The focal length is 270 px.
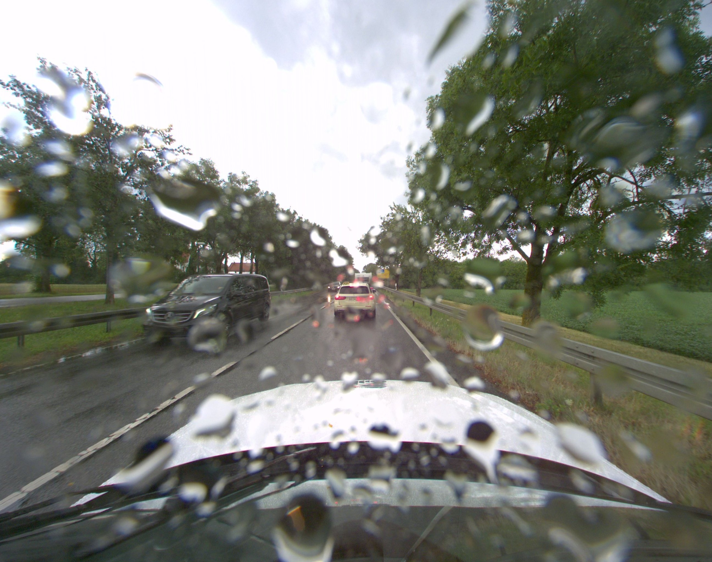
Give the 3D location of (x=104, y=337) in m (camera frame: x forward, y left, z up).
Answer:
(7.34, 7.06, -1.57)

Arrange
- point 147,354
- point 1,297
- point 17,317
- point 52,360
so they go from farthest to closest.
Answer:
point 1,297, point 17,317, point 147,354, point 52,360

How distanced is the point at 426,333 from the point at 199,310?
6.51m

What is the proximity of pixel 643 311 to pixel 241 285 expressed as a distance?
95.1ft

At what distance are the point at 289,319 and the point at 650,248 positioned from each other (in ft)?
35.7

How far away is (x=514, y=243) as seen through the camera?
30.2ft

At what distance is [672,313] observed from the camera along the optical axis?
20520 millimetres

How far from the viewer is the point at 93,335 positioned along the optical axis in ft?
24.7

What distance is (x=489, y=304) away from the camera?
27.2 m

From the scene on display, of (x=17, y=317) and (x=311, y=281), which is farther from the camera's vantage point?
(x=311, y=281)

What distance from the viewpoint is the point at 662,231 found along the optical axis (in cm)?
506

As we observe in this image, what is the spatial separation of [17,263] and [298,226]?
5910 cm

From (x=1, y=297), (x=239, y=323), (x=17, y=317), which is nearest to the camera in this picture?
(x=239, y=323)

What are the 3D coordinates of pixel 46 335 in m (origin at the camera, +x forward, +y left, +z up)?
(7.10, 8.39, -1.47)

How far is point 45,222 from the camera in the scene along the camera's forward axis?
1357 centimetres

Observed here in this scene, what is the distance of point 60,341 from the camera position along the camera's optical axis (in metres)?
6.74

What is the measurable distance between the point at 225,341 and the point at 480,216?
8166mm

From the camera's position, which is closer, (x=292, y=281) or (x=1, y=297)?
(x=1, y=297)

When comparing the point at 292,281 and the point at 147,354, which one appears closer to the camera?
the point at 147,354

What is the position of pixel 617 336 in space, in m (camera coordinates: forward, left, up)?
(12.45, -11.97, -2.63)

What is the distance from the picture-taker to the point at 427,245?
1171 inches

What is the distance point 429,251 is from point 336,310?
59.8 ft

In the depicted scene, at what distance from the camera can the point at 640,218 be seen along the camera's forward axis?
5203mm
